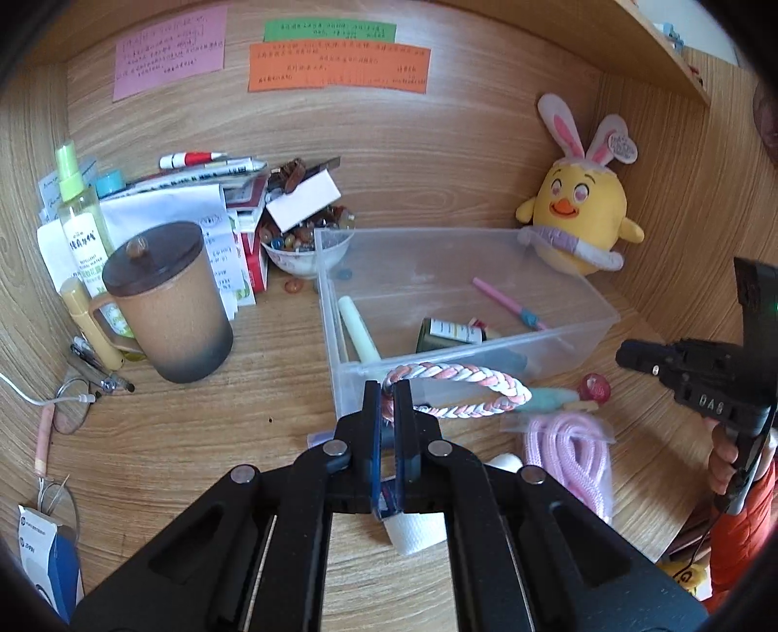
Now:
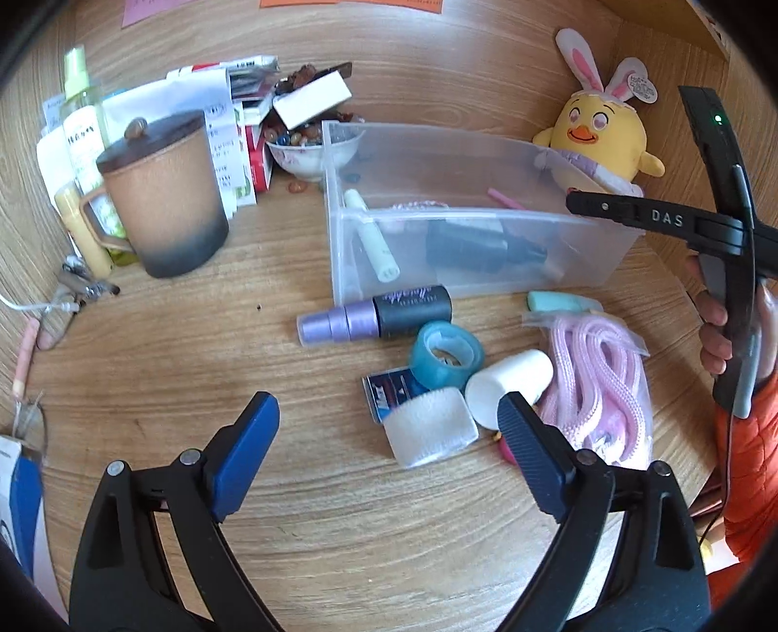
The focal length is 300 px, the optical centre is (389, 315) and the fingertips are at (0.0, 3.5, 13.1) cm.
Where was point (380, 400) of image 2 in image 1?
[380, 503]
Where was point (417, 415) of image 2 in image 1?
[409, 522]
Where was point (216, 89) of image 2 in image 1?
[211, 203]
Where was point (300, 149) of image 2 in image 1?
[295, 255]
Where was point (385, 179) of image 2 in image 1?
[375, 274]
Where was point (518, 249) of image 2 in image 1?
[499, 359]
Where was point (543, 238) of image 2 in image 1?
[523, 348]
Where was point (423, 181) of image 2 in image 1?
[411, 275]
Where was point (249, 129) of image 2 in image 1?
[245, 235]
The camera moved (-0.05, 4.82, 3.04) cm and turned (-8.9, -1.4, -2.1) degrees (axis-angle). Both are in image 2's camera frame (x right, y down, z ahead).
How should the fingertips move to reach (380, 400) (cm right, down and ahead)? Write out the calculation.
Same point in image 1: (380, 503)
Lens distortion: too large to triangulate
Estimated depth ≈ 14.7 cm
Right of the camera = (x - centre x) * depth / focal length = (380 - 389) * 14.7 / 300 = -0.4 cm
Down from the camera = (y - centre y) * depth / focal length = (400 - 315) * 14.7 / 300 = 4.2 cm
Offset = (right, down, depth) - fingertips = (-0.4, 4.2, 14.7) - (0.0, 3.5, 13.1) = (-0.4, 0.7, 1.6) cm
Between the fingers? maybe
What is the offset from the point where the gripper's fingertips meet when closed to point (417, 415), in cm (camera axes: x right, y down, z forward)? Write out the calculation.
Same point in image 1: (409, 522)
Lens distortion: too large to triangulate
Estimated depth ≈ 11.6 cm
Right of the camera = (x - centre x) * depth / focal length = (417 - 389) * 11.6 / 300 = 1.1 cm
Down from the camera = (y - centre y) * depth / focal length = (415 - 315) * 11.6 / 300 = 3.9 cm
Offset = (right, down, depth) - fingertips = (1.1, 3.9, 11.6) - (0.0, 3.5, 13.1) = (1.1, 0.4, -1.5) cm
Between the fingers? yes
